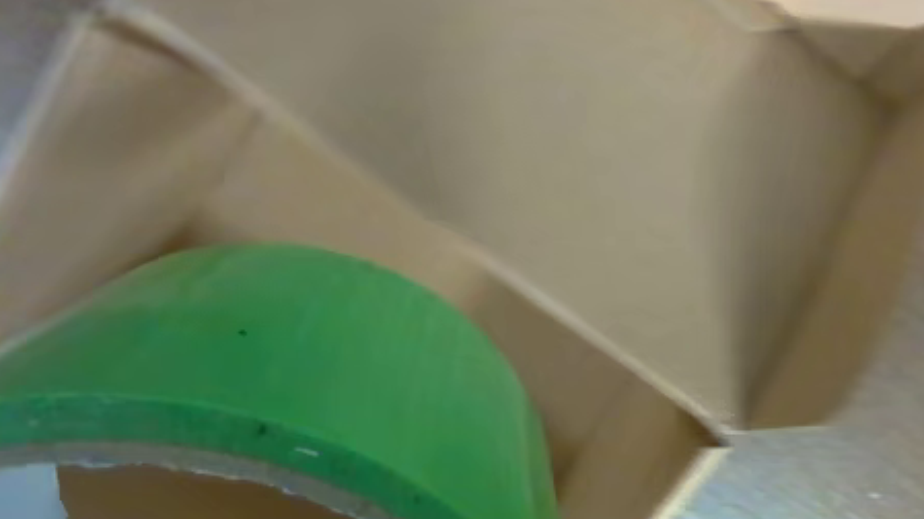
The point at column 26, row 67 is 0.0 inches above the table.
